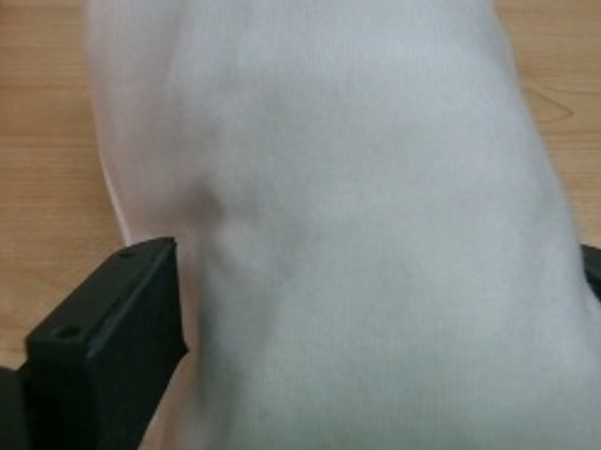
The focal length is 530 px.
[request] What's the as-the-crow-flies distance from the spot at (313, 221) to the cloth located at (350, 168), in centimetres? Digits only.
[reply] 0.8
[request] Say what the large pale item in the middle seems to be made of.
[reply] It seems to be made of a soft, thin woven fabric.
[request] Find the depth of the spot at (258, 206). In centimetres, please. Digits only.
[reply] 6.6
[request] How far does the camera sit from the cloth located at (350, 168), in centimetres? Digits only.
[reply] 6.2
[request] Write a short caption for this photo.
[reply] Pale fabric between black gripper fingers
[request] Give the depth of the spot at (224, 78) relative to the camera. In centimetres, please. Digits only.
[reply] 7.7
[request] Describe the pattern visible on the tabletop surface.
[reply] The light brown surface has a wood-grain pattern of fine streaks and curved lines.
